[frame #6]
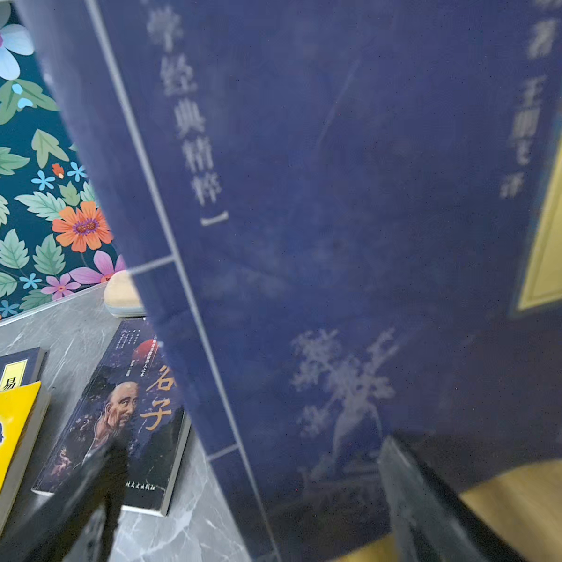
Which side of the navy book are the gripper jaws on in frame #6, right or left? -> right
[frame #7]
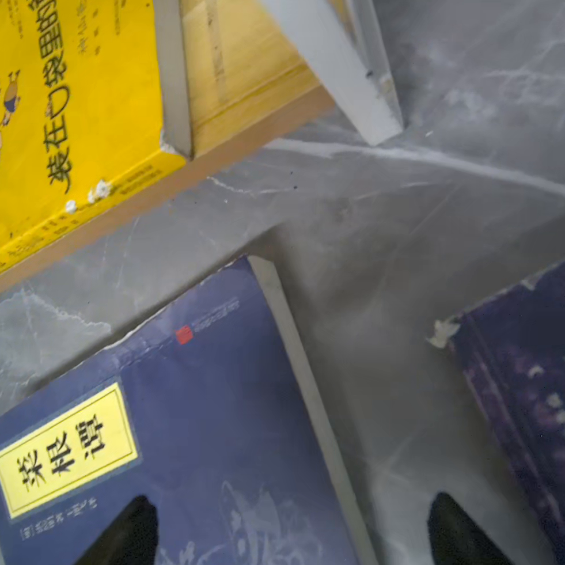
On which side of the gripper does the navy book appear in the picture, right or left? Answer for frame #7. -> left
